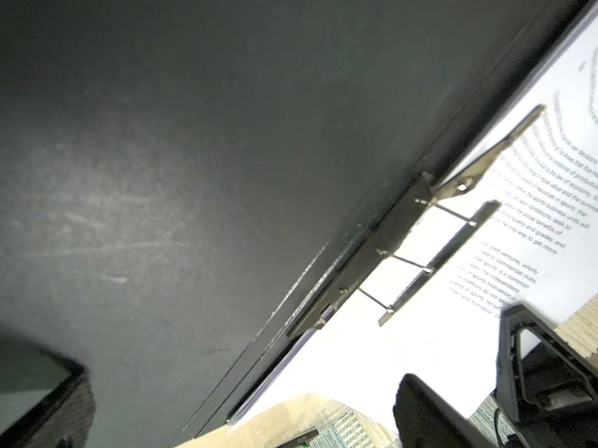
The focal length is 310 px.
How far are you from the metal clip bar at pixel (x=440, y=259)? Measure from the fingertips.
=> That's about 0.114 m.
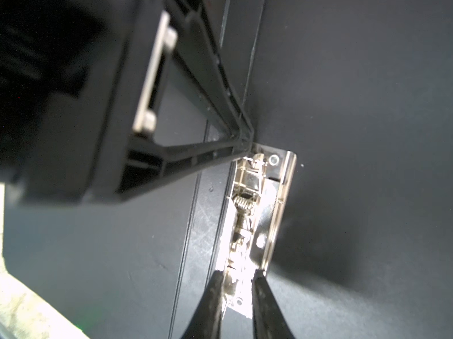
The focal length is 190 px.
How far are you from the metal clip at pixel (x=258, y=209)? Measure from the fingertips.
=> That's about 0.037 m.
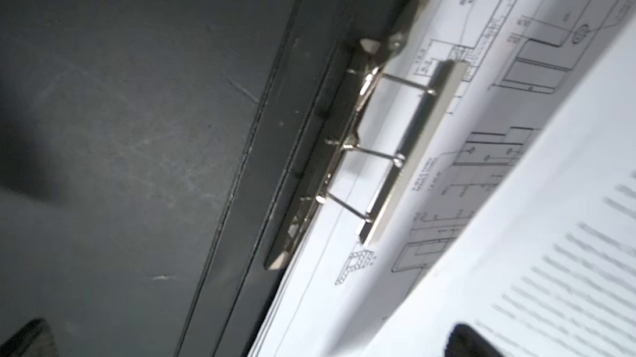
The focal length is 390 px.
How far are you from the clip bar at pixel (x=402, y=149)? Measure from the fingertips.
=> That's about 0.077 m.
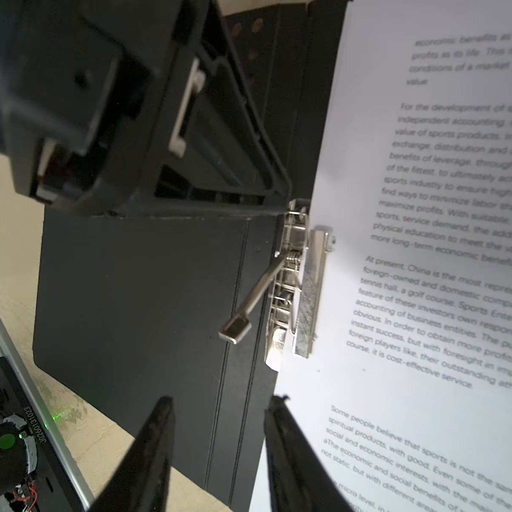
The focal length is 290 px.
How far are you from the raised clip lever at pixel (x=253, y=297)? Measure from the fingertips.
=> That's about 0.060 m.
